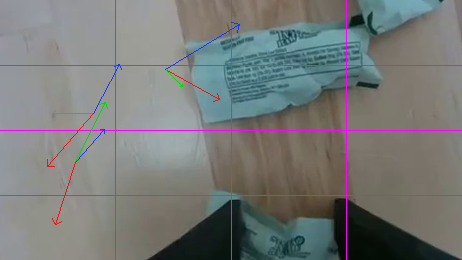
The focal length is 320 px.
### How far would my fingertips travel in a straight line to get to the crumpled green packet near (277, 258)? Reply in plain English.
From the end effector fingertips to the crumpled green packet near (277, 258) it is 15 mm.

